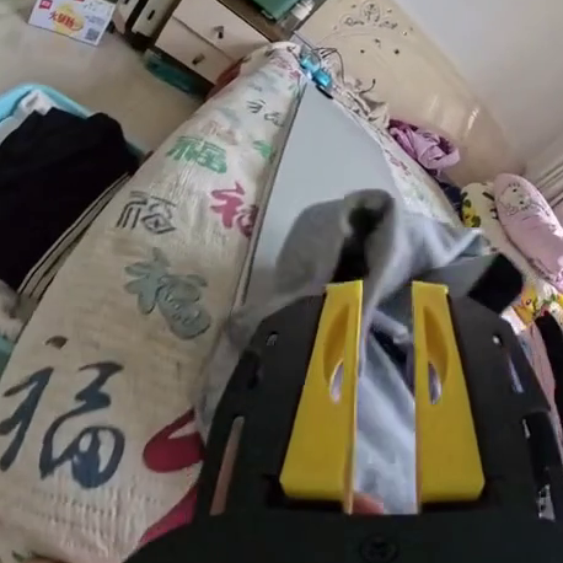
Report the depth value at the spot at (86,192). A rough figure will do. Tell me briefly.
=> 0.55 meters, roughly.
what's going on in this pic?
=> A black gripper with yellow fingers is at a piece of gray fabric over a flat gray board on a bed whose cover has Chinese characters on it.
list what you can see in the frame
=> A bed with a patterned cover, a flat gray board, gray fabric, a yellow and black gripper, a pink pillow, dark clothes in a light blue container, and a cabinet with drawers.
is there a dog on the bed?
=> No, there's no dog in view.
I want to know how far the spot at (277,413) is from the camera. A rough figure will do. Tell me briefly.
=> 0.08 meters from the camera.
Determine whether the bed at pixel (101,365) is located at a distance greater than 0.18 meters from the camera.
=> yep
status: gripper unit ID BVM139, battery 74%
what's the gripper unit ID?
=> The gripper unit ID is BVM139.
